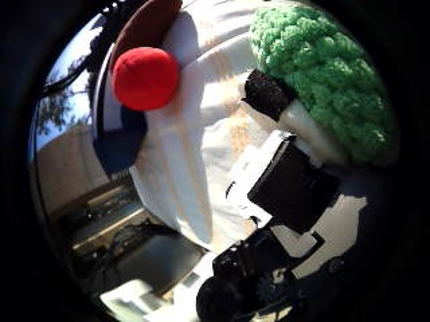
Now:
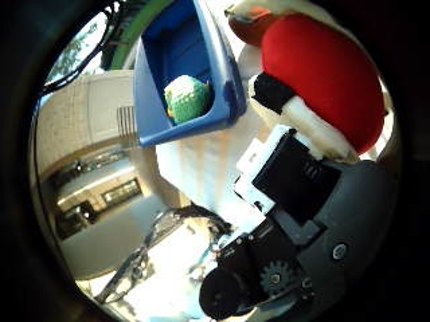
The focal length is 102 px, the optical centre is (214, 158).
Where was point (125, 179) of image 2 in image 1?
[136, 221]
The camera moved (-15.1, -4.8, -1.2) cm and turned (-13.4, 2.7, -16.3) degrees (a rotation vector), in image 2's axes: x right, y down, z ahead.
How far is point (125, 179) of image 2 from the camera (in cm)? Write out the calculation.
Match in image 1: (136, 221)
Lens distortion: too large to triangulate
Estimated depth ≈ 311.4 cm
